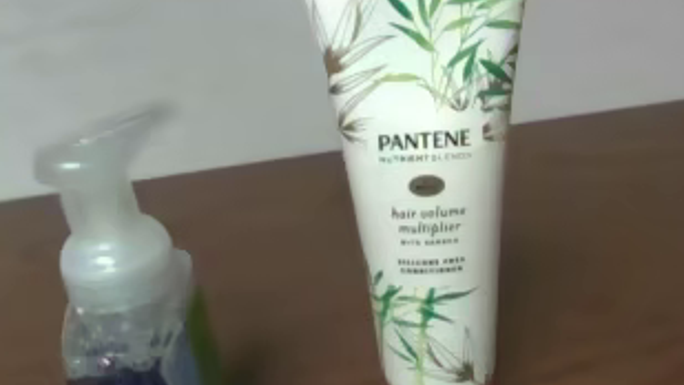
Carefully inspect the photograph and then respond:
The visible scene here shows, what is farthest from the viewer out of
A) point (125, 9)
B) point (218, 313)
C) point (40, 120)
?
point (40, 120)

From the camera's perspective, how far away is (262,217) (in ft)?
1.72

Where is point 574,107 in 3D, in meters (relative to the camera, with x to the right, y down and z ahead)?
(0.187, -0.068, 0.608)

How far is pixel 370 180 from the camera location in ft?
0.87

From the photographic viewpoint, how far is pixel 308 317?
409 millimetres

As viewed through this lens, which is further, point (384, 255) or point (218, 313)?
point (218, 313)

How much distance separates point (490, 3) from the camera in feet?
0.77

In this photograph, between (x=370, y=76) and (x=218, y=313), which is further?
(x=218, y=313)

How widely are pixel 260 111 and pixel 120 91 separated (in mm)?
114

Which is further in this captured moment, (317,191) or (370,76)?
(317,191)

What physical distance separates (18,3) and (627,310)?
47.3 centimetres

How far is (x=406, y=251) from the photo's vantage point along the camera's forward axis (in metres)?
0.27

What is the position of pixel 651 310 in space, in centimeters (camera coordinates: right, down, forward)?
(15.9, 6.2, 37.8)

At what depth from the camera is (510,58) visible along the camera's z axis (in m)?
0.25

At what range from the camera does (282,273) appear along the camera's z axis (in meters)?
0.45

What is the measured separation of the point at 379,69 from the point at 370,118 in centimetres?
1.7

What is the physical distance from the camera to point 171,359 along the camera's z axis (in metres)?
0.25

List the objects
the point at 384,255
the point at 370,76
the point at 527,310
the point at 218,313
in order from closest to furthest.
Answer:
the point at 370,76 → the point at 384,255 → the point at 527,310 → the point at 218,313

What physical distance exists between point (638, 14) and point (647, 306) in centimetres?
28.2

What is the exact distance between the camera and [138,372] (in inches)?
9.60

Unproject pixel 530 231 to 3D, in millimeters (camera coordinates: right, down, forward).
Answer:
(117, 25, 461)

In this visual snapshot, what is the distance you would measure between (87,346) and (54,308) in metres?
0.23

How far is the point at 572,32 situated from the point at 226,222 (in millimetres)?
303
